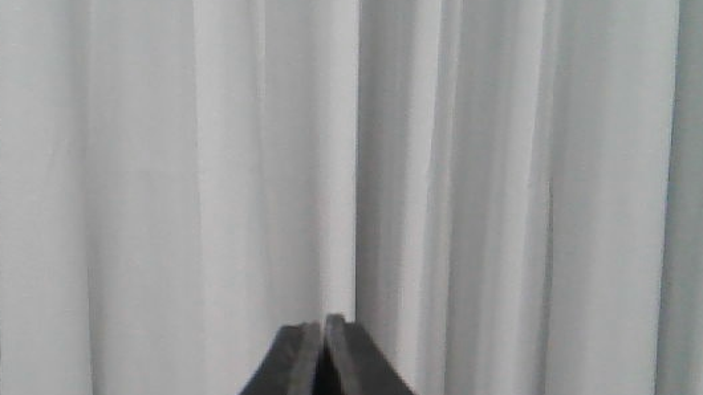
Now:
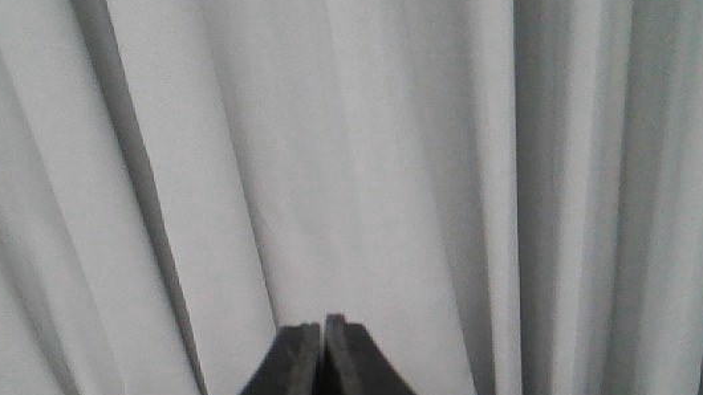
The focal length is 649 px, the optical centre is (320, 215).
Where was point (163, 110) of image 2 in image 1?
[26, 294]
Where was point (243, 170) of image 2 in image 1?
[95, 361]
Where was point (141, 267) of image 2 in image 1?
out of view
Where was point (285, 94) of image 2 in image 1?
[150, 291]
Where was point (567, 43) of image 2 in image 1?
[396, 274]
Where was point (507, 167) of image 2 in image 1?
hidden
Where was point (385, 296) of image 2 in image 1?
out of view
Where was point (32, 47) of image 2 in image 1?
out of view
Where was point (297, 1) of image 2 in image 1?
[173, 212]
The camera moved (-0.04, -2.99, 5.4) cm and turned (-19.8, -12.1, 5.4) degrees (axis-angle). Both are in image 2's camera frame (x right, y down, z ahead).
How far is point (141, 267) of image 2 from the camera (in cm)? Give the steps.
Match in image 1: out of view, so can't triangulate
Depth by eye: about 61.5 cm
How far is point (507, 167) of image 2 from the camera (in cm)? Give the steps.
Match in image 1: hidden, so can't triangulate
Depth by eye: about 56.8 cm
